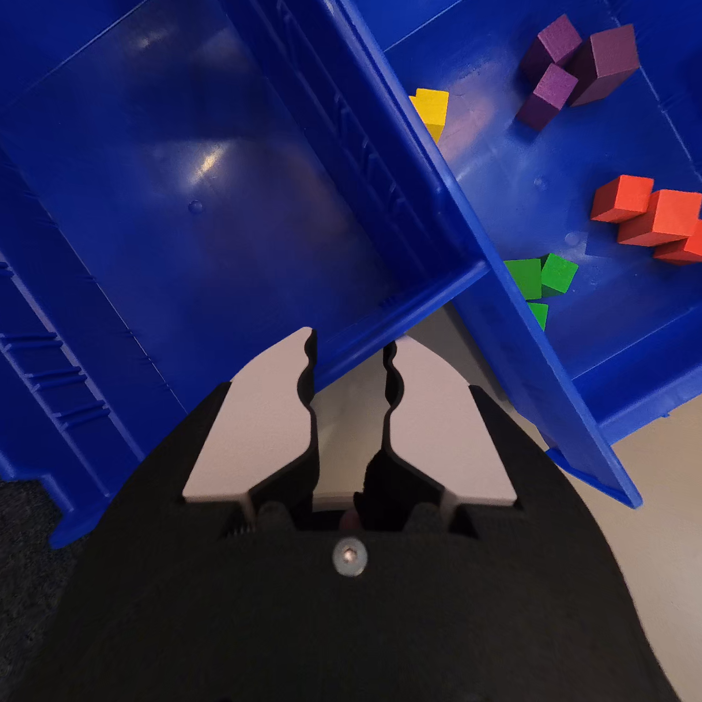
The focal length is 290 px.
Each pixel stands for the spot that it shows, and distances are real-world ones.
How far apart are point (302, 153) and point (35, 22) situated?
176mm

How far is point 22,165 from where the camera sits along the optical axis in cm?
20.8

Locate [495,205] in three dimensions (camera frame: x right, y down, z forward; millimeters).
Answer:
(100, -101, 205)

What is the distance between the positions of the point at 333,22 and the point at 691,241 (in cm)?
23.8

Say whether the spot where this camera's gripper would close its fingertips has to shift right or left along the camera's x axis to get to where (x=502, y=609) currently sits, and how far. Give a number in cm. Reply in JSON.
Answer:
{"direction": "right", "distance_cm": 2.3}

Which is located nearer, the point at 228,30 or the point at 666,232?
the point at 666,232

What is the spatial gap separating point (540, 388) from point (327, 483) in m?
0.16

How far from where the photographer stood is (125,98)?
205mm

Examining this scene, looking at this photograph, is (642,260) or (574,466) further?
(642,260)

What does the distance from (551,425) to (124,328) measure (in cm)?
27.7

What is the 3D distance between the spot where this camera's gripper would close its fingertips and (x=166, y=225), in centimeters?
16.8

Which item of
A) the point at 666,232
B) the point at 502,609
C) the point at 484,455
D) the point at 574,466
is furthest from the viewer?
the point at 666,232

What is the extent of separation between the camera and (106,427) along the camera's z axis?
163mm

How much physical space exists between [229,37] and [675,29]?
0.909ft

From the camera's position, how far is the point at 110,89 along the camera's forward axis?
0.20 meters

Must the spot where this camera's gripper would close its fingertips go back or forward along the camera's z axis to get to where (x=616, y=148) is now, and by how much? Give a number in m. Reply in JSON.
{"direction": "forward", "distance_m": 0.056}

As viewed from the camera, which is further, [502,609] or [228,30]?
[228,30]

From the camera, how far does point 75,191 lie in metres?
0.21

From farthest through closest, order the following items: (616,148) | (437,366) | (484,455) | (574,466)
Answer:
(616,148)
(574,466)
(437,366)
(484,455)

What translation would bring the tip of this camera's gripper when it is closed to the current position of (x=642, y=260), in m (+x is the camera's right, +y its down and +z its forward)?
(0.203, -0.054, 0.061)

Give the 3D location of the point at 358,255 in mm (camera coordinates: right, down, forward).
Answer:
(6, -68, 208)

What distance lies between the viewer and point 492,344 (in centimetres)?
16.4

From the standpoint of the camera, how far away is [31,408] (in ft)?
0.45

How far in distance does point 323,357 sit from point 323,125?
0.13 meters

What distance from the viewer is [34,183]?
0.21 m

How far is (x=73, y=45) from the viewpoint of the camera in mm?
198

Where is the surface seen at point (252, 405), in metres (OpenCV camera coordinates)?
(-0.028, 0.016, 0.085)
